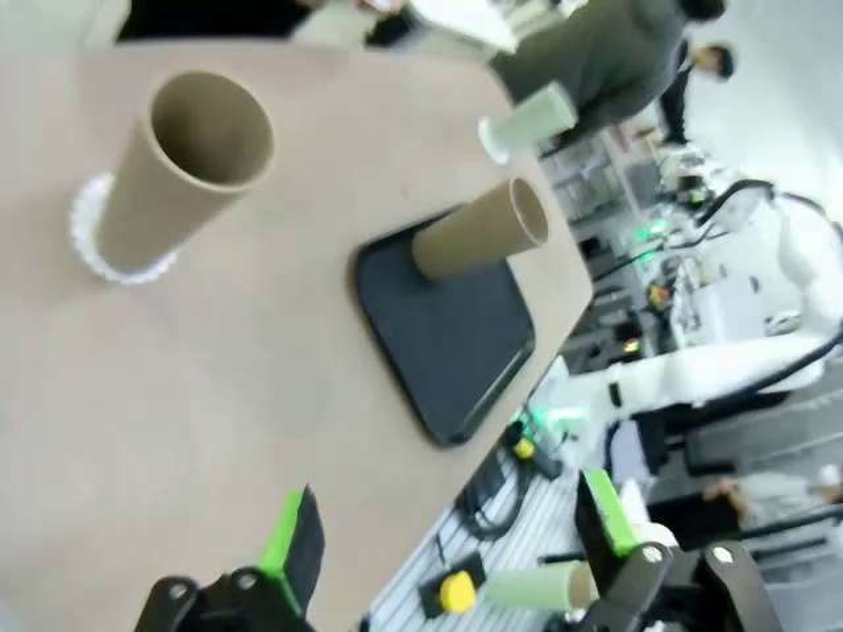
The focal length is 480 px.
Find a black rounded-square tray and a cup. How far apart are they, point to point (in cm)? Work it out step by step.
Black rounded-square tray: at (455, 336), depth ~ 59.0 cm
Cup: at (502, 224), depth ~ 46.7 cm
Gap across the image ~ 12.1 cm
Depth gap = 59.0 - 46.7 = 12.3 cm
Total distance = sqrt(gap across the image**2 + depth gap**2) = sqrt(12.1**2 + 12.3**2) = 17.3 cm
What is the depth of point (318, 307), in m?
0.456
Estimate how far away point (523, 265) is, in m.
0.782
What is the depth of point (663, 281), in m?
2.423
